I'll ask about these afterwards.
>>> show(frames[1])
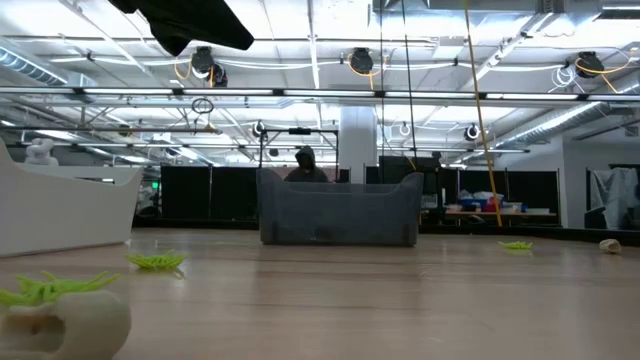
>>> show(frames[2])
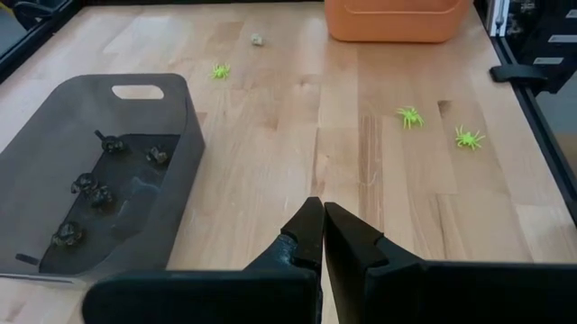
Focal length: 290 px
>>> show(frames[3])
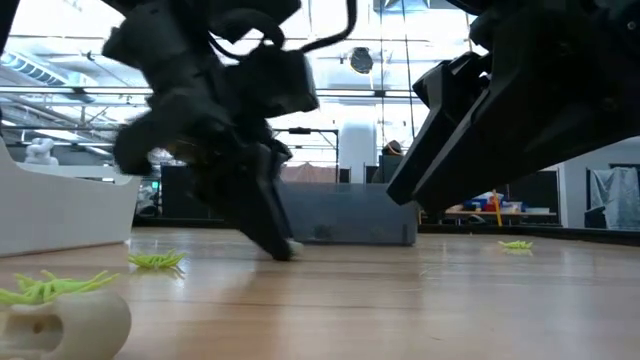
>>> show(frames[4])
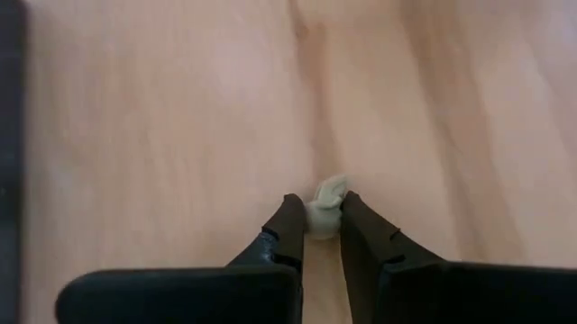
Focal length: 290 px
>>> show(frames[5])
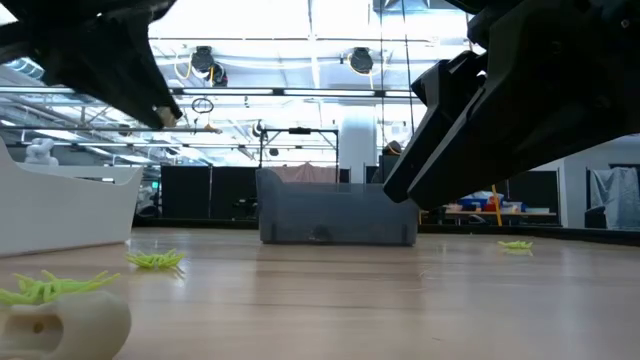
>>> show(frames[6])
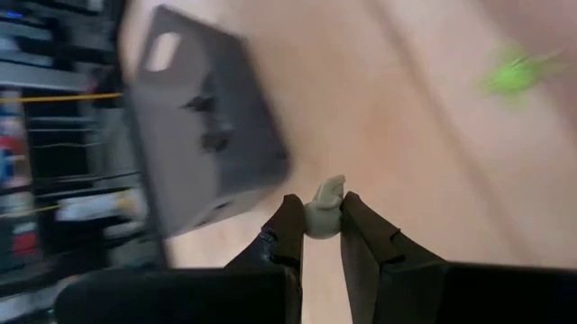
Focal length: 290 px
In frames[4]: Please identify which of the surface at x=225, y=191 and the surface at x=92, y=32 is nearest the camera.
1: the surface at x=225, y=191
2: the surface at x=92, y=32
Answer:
1
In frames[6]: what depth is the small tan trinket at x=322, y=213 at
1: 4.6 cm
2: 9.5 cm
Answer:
2
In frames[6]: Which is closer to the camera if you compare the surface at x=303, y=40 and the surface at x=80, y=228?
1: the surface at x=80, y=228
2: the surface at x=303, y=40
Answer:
2
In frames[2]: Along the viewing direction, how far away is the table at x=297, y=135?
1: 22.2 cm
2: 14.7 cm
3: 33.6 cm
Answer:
3
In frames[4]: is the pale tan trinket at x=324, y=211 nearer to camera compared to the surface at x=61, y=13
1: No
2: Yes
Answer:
2
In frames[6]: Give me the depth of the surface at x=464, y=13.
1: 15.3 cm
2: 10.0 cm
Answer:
1
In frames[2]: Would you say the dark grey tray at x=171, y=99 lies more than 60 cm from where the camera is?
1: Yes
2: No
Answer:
2
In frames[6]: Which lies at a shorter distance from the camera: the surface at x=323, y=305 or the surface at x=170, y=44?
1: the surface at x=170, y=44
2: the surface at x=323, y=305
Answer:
2
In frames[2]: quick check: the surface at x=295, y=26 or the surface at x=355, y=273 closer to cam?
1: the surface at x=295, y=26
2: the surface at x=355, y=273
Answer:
2
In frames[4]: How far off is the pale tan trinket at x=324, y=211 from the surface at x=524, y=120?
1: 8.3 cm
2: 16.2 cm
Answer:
1
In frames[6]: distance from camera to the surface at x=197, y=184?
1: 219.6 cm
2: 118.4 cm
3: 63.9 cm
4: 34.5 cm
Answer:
4
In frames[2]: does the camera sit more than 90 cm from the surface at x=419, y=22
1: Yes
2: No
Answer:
2
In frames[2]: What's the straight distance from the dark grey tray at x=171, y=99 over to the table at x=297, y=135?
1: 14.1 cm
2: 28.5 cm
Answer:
1
